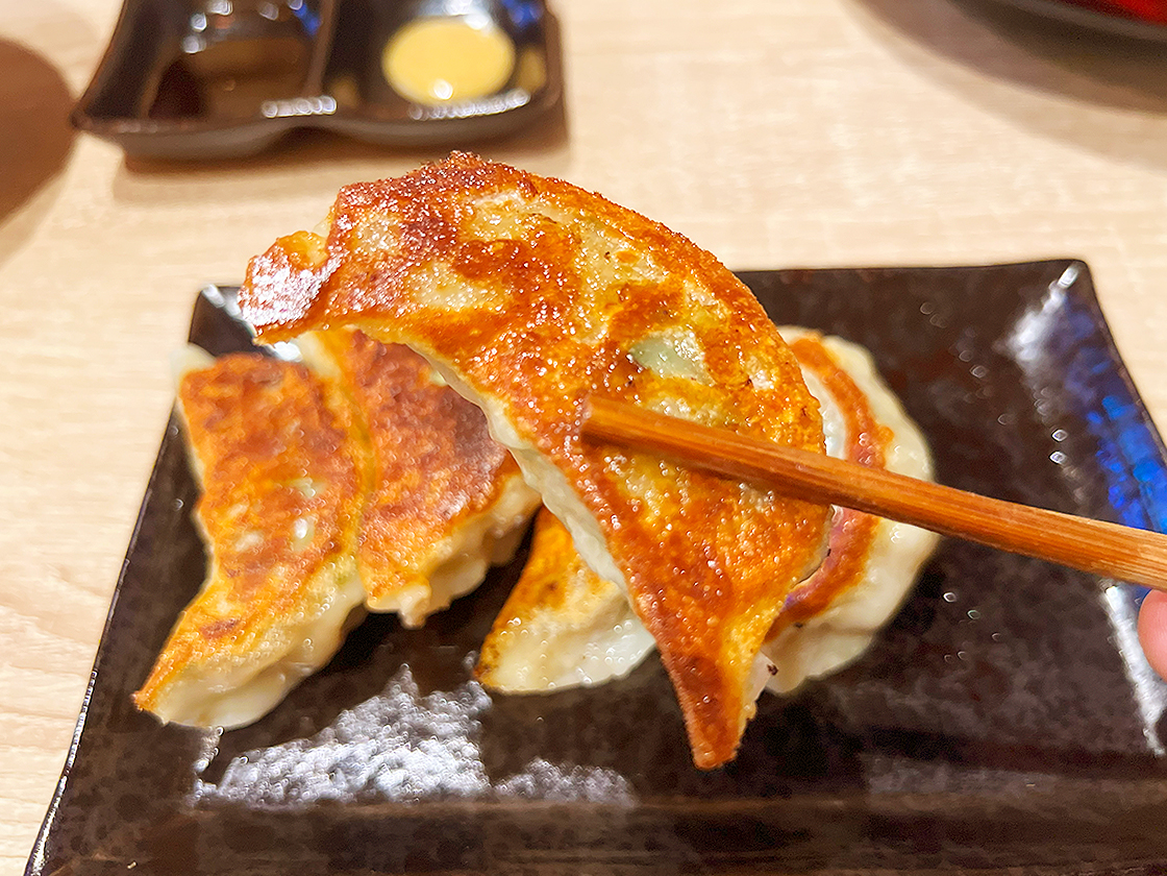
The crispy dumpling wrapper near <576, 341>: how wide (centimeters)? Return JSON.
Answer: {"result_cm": 4}
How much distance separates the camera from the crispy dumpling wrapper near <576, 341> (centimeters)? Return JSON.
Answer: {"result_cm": 12}
